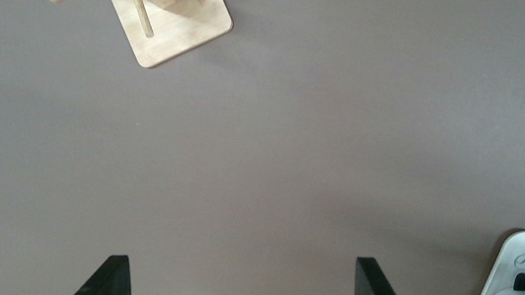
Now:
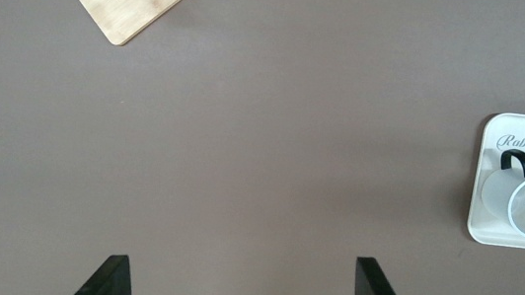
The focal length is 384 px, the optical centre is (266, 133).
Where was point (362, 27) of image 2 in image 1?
[399, 106]
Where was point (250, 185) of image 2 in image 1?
[245, 239]
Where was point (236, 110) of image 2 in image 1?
[248, 160]
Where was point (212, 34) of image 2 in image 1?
[242, 77]
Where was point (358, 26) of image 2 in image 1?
[395, 104]
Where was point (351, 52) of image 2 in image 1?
[381, 129]
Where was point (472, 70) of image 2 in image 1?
[505, 178]
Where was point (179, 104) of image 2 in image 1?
[192, 139]
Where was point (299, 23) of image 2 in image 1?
[333, 87]
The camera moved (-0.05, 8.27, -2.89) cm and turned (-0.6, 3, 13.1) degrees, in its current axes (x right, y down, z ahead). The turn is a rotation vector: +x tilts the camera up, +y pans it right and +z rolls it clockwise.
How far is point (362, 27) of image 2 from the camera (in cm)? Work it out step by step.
In image 1: (399, 106)
Lens distortion: small
Corrected for the turn = (399, 106) rotated by (0.6, -3, -13.1) degrees = (367, 76)
Disparity in y = 76 − 27 = 49 px
Pixels from centre = 76 − 133 = -57 px
Depth = (focal length × move down − pixels from centre × move ahead) / disparity = (384 × 8.27 − (-57) × (-2.89)) / 49 = (3175.68 − 164.73) / 49 = 3010.95 / 49 = 61.4 cm
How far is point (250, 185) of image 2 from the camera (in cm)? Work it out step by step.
In image 1: (245, 239)
Lens distortion: small
Corrected for the turn = (245, 239) rotated by (0.6, -3, -13.1) degrees = (249, 239)
Disparity in y = 239 − 185 = 54 px
Pixels from centre = 239 − 133 = 106 px
Depth = (focal length × move down − pixels from centre × move ahead) / disparity = (384 × 8.27 − 106 × (-2.89)) / 54 = (3175.68 − (-306.34)) / 54 = 3482.02 / 54 = 64.5 cm
